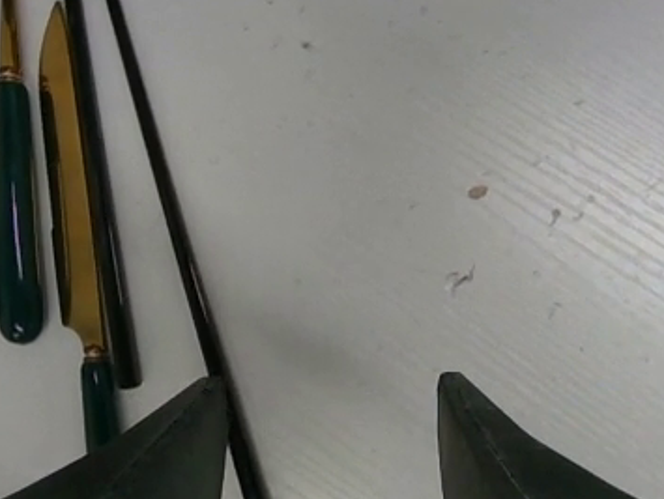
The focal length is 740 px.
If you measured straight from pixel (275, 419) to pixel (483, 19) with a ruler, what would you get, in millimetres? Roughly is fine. Just about 140 millimeters.
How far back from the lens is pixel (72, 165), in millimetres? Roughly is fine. It's roughly 243 millimeters from the lens.
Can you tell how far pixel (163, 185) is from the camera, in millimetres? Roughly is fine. 238 millimeters.
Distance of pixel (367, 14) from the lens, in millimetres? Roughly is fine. Pixel (367, 14) sits about 233 millimeters away.
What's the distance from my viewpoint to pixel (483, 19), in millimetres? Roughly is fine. About 228 millimeters from the camera.
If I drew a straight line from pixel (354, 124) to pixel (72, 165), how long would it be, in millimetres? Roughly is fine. Looks like 92 millimeters.
